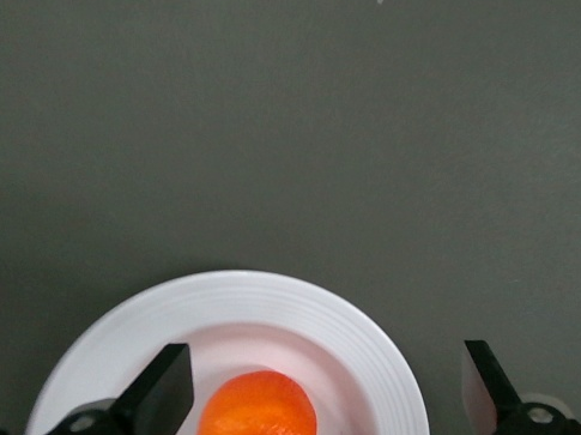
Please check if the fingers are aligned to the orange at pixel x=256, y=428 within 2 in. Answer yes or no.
no
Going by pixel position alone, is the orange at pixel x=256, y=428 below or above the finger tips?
below
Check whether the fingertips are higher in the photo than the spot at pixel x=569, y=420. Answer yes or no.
yes
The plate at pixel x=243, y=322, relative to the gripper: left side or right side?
left
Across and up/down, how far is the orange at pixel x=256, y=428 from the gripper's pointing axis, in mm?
left: 39 mm; down: 56 mm
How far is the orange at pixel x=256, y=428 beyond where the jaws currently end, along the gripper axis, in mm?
approx. 56 mm
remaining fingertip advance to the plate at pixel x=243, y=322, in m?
approx. 0.095 m
